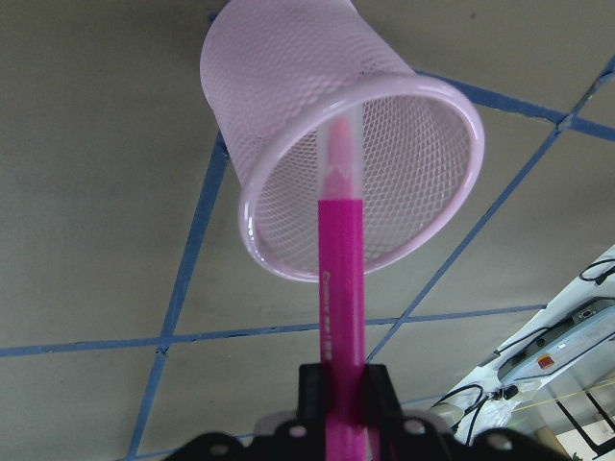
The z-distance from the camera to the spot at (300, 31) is 15 centimeters.
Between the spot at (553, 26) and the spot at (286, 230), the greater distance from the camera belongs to the spot at (553, 26).
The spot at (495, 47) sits 25 centimeters from the camera.
